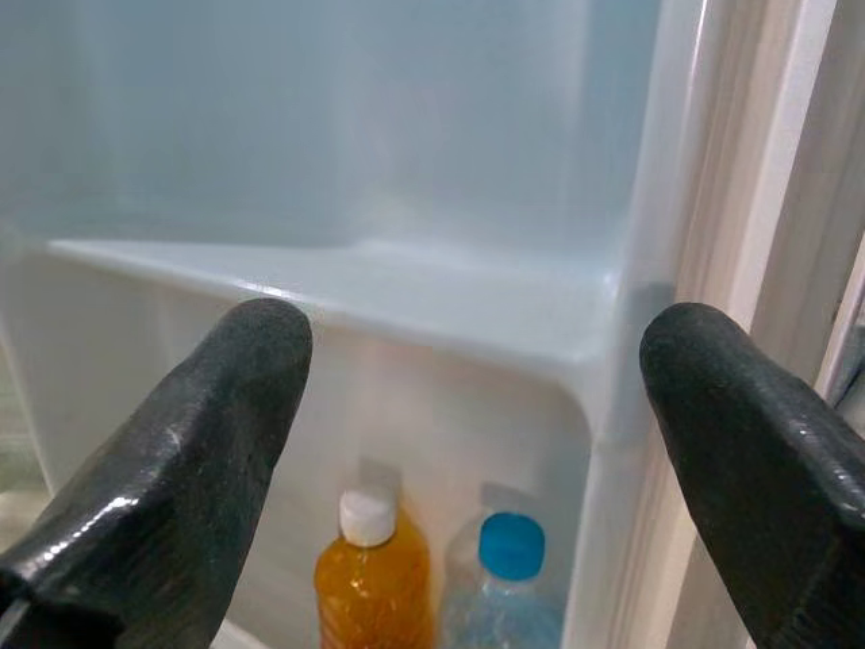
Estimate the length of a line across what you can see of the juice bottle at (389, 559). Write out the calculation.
True size: about 5.6 cm
Opposite edges: (318, 559), (429, 559)
Size in pixels = 429 - 318 = 111 px
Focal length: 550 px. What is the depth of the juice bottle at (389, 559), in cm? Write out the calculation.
Depth = focal length * true size / size in pixels = 550 * 5.6 / 111 = 27.7 cm
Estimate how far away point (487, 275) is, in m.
0.213
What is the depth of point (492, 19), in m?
0.185
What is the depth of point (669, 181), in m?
0.137
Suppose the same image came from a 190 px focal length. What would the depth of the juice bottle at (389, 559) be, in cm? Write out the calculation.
Depth = focal length * true size / size in pixels = 190 * 5.6 / 111 = 9.6 cm
